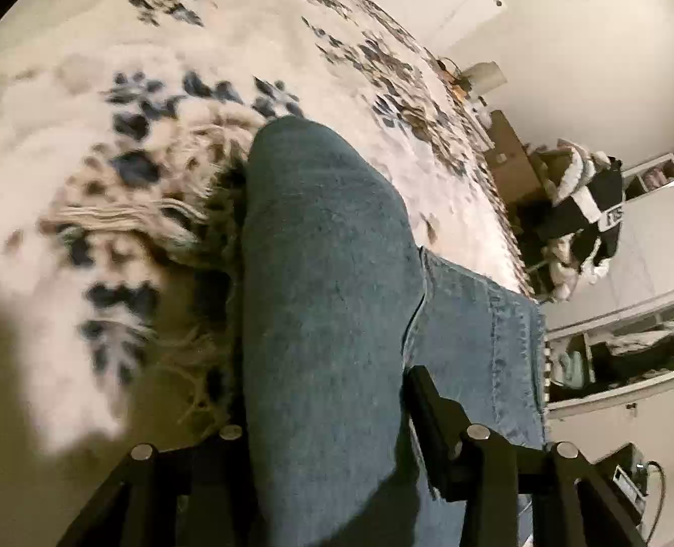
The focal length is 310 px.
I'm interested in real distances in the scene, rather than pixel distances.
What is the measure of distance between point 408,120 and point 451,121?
29.8cm

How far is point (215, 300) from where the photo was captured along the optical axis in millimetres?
130

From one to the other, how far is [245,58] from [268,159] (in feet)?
0.55

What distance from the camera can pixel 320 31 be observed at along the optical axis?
340 mm

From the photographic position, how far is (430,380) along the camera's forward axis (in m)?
0.10

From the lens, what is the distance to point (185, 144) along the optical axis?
0.15m

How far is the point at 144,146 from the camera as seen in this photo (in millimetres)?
128

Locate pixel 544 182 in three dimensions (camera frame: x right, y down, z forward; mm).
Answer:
(1208, -558, 1466)

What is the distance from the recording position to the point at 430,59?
923 mm

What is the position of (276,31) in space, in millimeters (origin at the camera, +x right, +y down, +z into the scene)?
(-69, -267, 259)

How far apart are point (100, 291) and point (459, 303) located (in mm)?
189

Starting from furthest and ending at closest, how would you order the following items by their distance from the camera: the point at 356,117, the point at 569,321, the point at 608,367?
the point at 569,321
the point at 608,367
the point at 356,117

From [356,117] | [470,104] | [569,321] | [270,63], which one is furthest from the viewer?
[569,321]

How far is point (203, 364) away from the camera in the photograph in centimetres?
11.7

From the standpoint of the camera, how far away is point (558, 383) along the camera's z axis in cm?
195.8

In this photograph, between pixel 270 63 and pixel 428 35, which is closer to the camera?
pixel 270 63

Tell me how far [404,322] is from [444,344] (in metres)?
0.06

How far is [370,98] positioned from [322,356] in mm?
360

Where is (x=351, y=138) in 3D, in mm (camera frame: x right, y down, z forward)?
(12, -126, 270)

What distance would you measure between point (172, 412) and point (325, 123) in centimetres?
24.5

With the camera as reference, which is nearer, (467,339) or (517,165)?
(467,339)

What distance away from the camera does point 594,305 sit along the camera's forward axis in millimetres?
1819

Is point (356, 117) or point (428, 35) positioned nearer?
point (356, 117)
